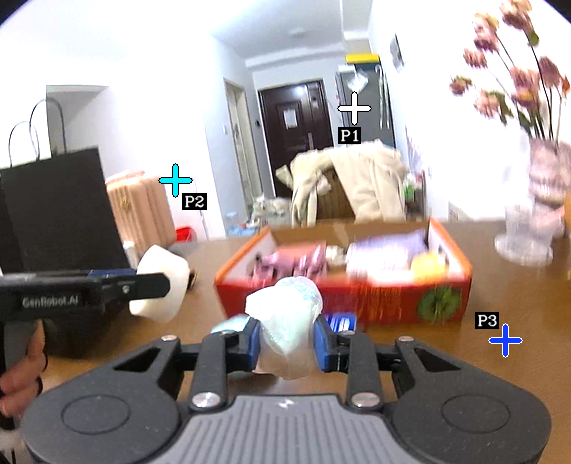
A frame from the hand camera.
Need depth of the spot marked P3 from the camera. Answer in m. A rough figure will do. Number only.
0.22
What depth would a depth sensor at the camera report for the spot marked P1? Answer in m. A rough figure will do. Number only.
2.76
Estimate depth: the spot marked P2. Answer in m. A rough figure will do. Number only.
2.91
